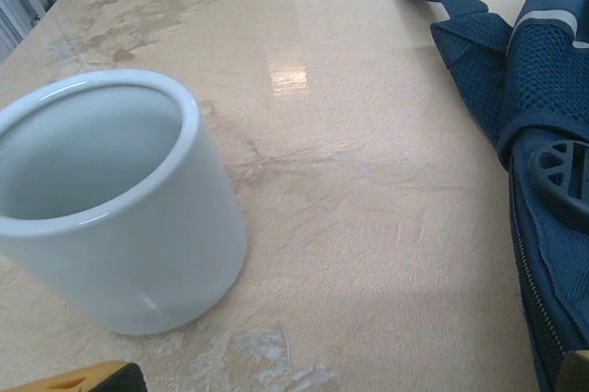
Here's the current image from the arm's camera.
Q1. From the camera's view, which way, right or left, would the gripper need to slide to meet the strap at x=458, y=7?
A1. right

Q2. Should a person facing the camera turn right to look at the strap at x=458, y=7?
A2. no

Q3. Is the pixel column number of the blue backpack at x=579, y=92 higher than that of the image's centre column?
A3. yes

